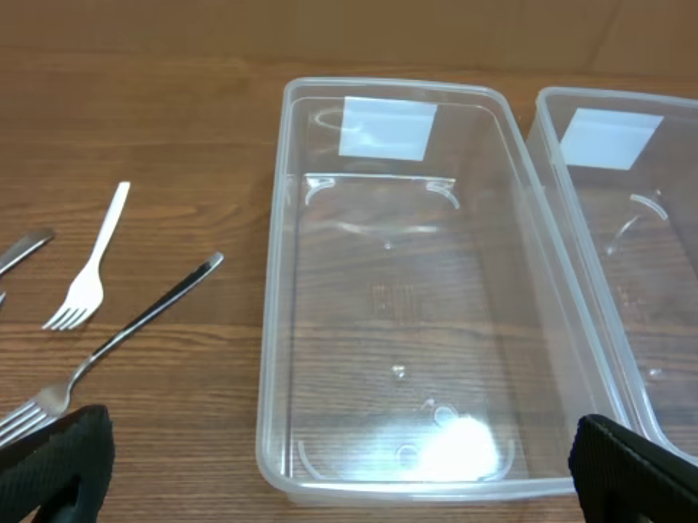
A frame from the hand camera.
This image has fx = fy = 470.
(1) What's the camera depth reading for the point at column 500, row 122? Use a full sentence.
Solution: The range from the camera to the point at column 500, row 122 is 38.5 centimeters.
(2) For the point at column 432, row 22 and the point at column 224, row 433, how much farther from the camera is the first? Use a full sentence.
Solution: The depth of the point at column 432, row 22 minus the depth of the point at column 224, row 433 comes out to 24.6 centimeters.
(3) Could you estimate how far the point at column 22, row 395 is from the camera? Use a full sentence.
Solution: By my estimate, the point at column 22, row 395 is 31.1 centimeters from the camera.
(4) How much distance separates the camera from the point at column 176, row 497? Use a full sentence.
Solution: In this image, the depth of the point at column 176, row 497 is roughly 28.3 centimeters.
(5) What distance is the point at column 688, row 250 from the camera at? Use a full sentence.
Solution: The estimated depth of the point at column 688, row 250 from the camera is 44.2 centimeters.
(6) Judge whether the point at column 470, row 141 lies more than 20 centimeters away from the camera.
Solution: Yes.
